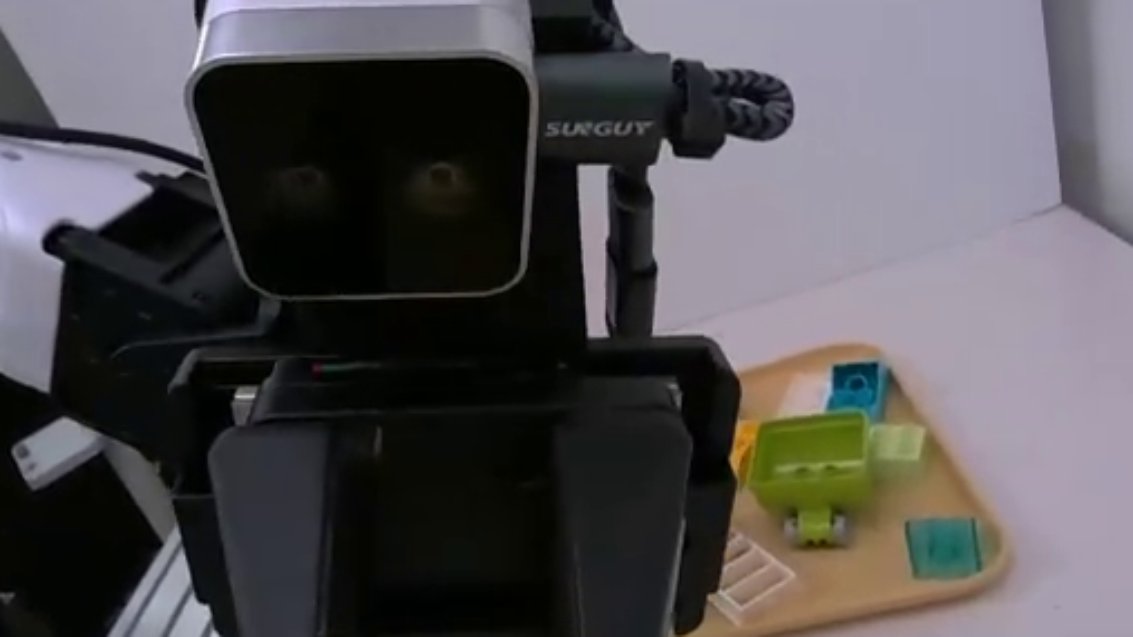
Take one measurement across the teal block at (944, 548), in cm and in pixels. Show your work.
Physical span: about 3.1 cm
Opposite edges: (943, 520), (946, 580)
Span in pixels = sqrt((946 - 943)^2 + (580 - 520)^2) = 60 px
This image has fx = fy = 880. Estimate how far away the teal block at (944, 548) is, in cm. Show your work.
Depth = focal length * physical span / span in pixels = 880 * 3.1 / 60 = 45.5 cm
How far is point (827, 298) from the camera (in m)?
0.753
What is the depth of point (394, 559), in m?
0.151
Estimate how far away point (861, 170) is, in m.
0.729
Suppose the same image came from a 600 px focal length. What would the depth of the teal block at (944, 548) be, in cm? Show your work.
Depth = focal length * physical span / span in pixels = 600 * 3.1 / 60 = 31.0 cm
